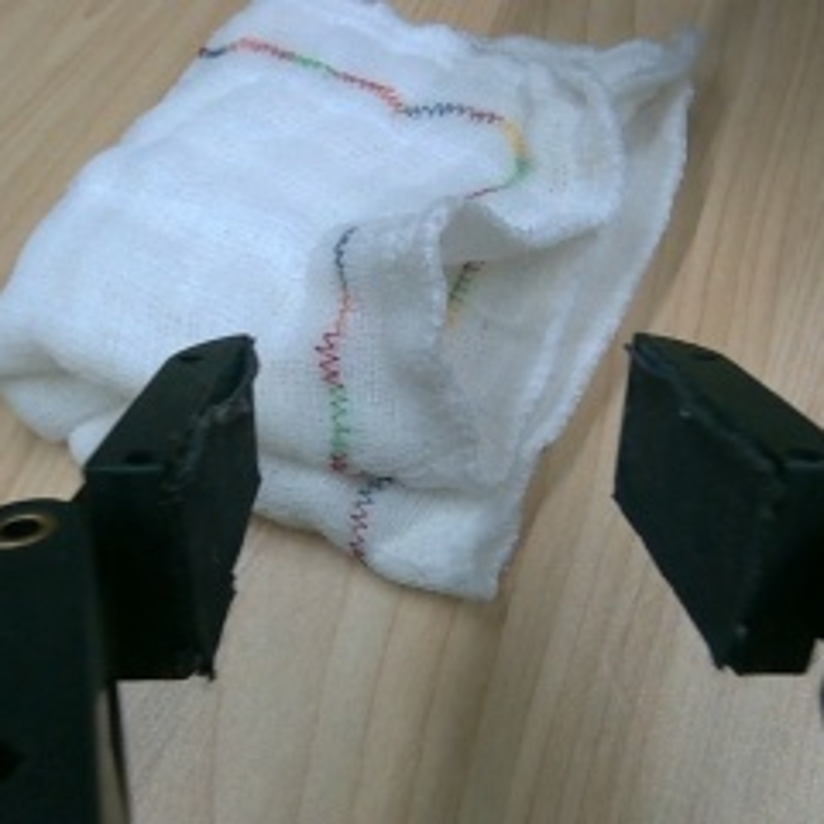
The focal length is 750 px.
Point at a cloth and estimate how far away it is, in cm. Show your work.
Pixel: (382, 193)
Opposite edges: (132, 130), (602, 348)
Size in the image = √((602 - 132)² + (348 - 130)²) = 518 px
Actual size ≈ 12.3 cm
Distance = focal length × actual size / size in the image = 750 × 12.3 / 518 = 17.8 cm
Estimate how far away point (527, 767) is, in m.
0.14
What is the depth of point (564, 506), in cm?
15.7
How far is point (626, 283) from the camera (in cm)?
16.8
